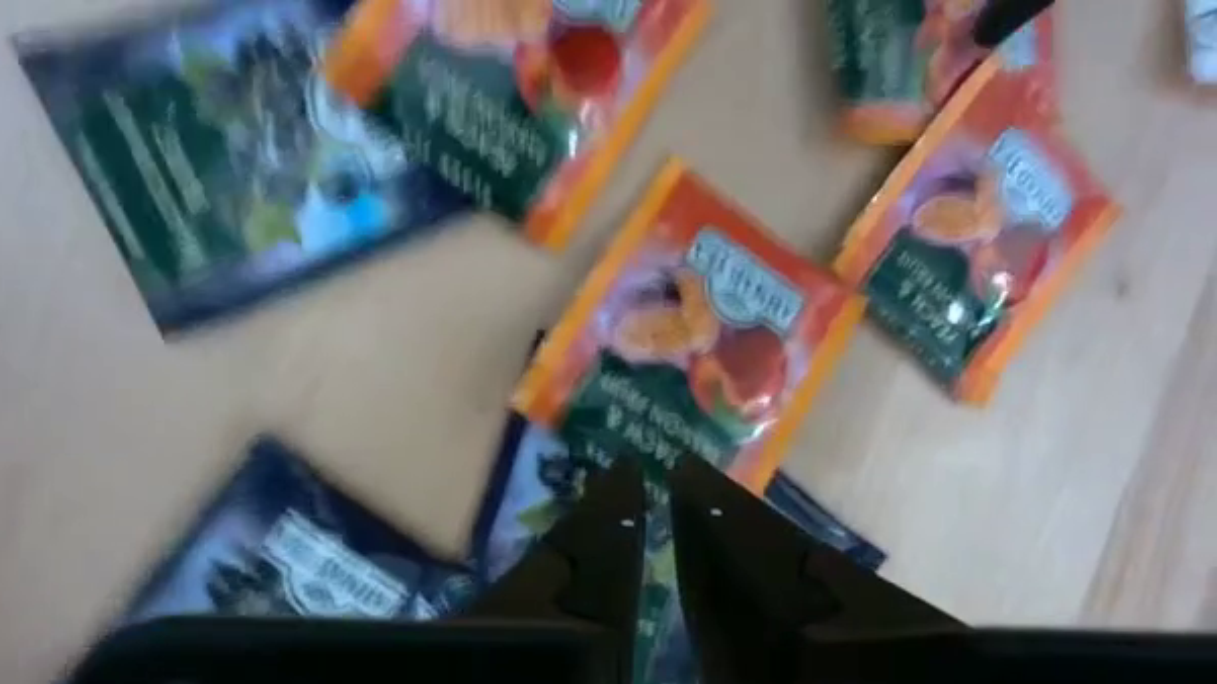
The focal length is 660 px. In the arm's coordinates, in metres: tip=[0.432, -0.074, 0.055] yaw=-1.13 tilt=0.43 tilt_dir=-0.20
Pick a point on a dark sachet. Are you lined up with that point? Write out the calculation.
Dark sachet: pixel (527, 476)
Going straight down, the gripper lands at: (565, 452)
Offset right in the picture ≈ -0.007 m
Offset up in the picture ≈ -0.006 m
Picture right, in the arm's axes = (cos(yaw), sin(yaw)) = (cos(-1.13), sin(-1.13)) = (0.427, -0.904)
Picture up, in the arm's axes = (-sin(yaw), cos(yaw)) = (0.904, 0.427)
Move = offset right * picture right + offset up * picture up = -0.007 * (0.427, -0.904) + (-0.006) * (0.904, 0.427) = (-0.008, 0.004) m
New position = tip + move = (0.432, -0.074) + (-0.008, 0.004) = (0.424, -0.070) m
Length of the move = sqrt((-0.008)^2 + 0.004^2) = 0.009 m
Lined up (within 0.02 m)? 0.009 < 0.02, so yes
